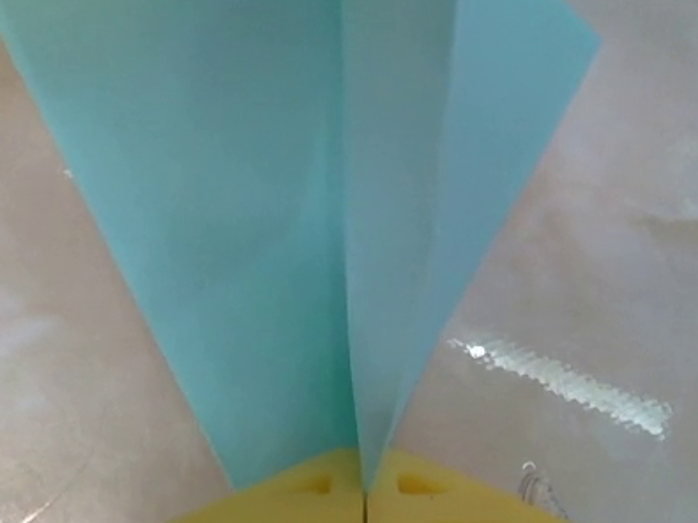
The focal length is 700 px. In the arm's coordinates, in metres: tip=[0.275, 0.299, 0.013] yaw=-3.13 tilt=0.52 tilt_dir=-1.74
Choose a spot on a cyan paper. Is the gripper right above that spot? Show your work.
Cyan paper: pixel (276, 181)
Where the gripper would land: (365, 474)
Gap right in the image ≈ -0.013 m
Gap up in the image ≈ 0.042 m
Image right, in the arm's axes = (cos(yaw), sin(yaw)) = (cos(-3.13), sin(-3.13)) = (-1.000, -0.012)
Image up, in the arm's axes = (-sin(yaw), cos(yaw)) = (0.012, -1.000)
Move = gap right × image right + gap up × image up = -0.013 × (-1.000, -0.012) + 0.042 × (0.012, -1.000) = (0.014, -0.042) m
Goal = tip + move = (0.275, 0.299) + (0.014, -0.042) = (0.289, 0.257) m
Distance to move = √(0.014² + (-0.042)²) = 0.044 m
Lined up (within 0.02 m)? 0.044 ≥ 0.02, so no
